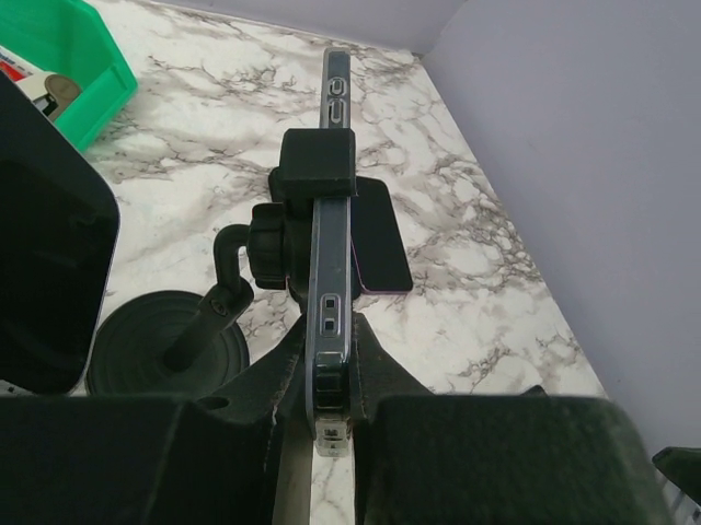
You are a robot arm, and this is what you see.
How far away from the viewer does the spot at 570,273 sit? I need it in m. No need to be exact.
I'd say 0.64 meters.
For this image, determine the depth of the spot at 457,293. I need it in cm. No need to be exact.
About 52 centimeters from the camera.
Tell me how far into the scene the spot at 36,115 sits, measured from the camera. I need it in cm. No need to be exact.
Somewhere near 11 centimeters.
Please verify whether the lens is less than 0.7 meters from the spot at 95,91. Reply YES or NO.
YES
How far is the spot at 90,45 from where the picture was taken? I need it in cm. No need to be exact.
Maybe 34 centimeters.
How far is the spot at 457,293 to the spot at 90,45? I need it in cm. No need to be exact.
My estimate is 44 centimeters.
